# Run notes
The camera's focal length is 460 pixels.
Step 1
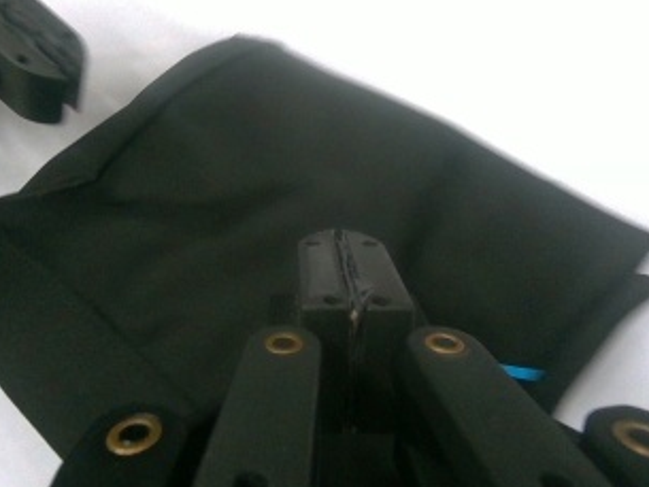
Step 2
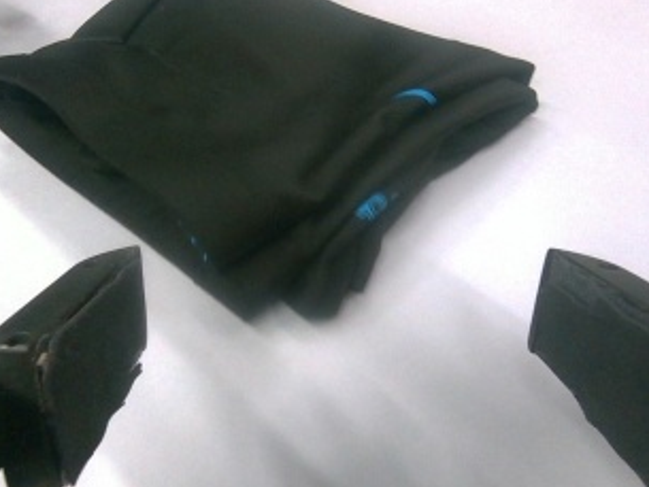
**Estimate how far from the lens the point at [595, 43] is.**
approximately 10.1 inches

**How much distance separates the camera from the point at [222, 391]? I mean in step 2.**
approximately 5.5 inches

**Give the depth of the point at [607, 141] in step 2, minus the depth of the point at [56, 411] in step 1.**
2.5 inches

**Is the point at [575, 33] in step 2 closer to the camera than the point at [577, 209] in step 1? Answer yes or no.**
no

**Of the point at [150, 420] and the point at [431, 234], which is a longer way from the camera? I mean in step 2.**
the point at [431, 234]

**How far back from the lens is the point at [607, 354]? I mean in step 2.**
approximately 3.1 inches

